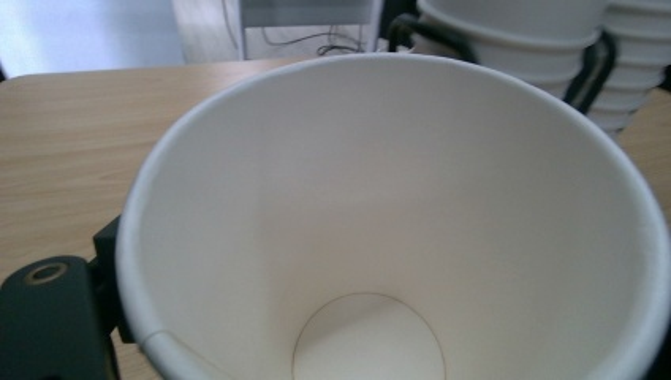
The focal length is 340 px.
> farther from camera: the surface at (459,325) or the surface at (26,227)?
the surface at (26,227)
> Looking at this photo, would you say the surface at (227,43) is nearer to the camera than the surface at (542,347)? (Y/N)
N
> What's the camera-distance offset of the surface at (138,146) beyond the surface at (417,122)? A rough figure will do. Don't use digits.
one hundred seventy-one millimetres
